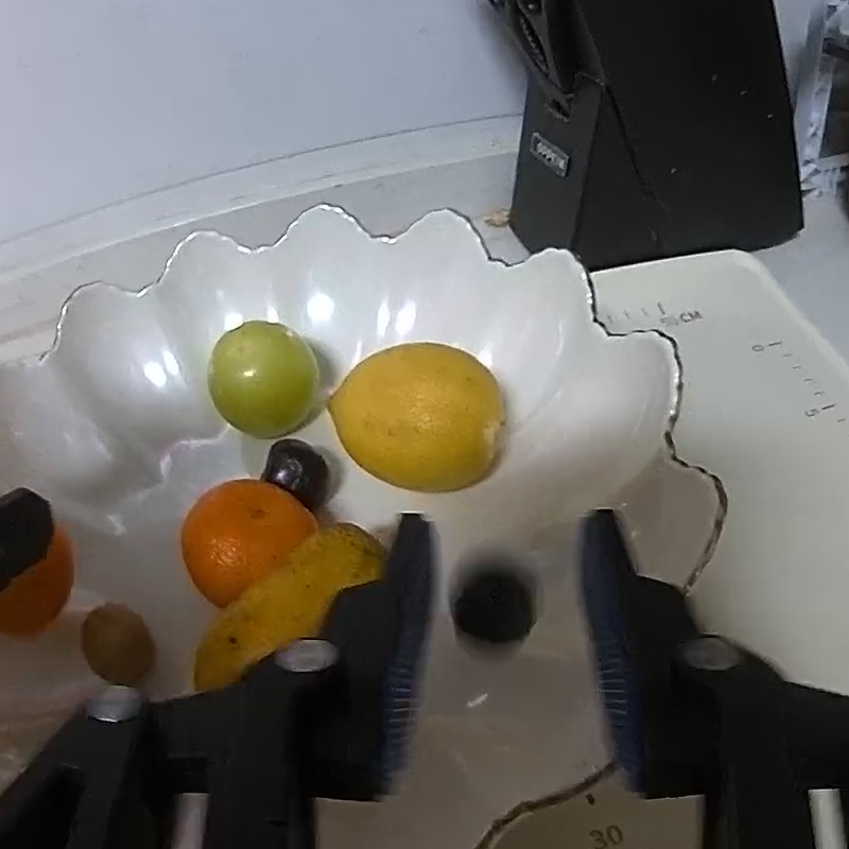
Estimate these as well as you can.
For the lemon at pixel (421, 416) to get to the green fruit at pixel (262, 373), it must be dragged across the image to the left.
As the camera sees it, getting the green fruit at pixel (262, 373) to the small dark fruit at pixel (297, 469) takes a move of 2.0 centimetres to the right, 3.5 centimetres down and 1.9 centimetres back.
